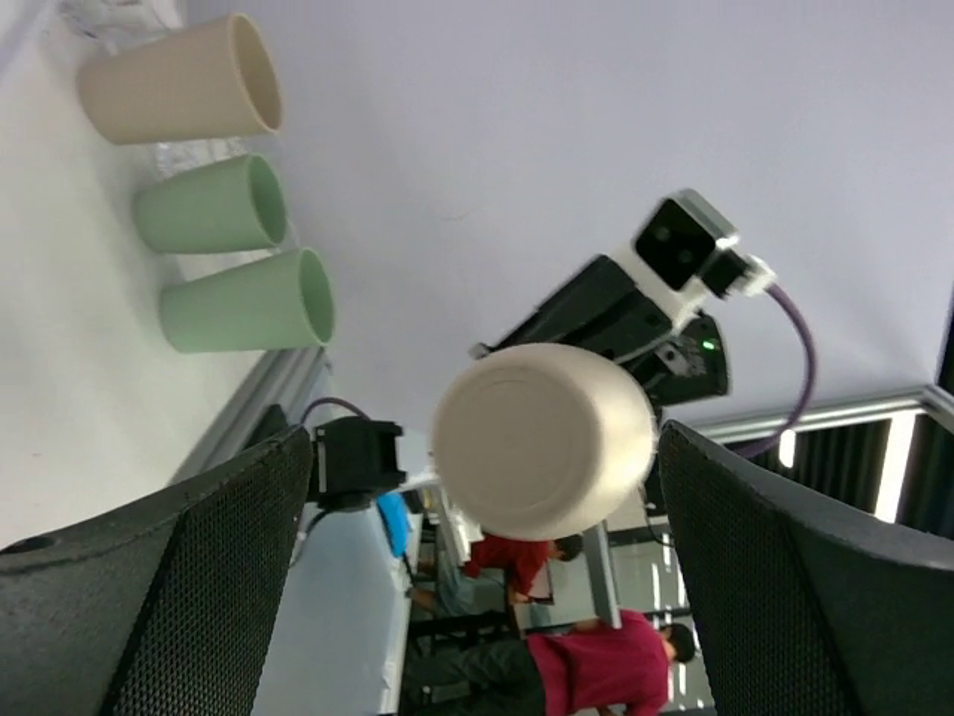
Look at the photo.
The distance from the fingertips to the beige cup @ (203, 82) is 0.402 m.
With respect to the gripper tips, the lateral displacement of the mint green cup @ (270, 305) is 0.171 m left.
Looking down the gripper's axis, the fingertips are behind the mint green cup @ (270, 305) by 0.253 m.
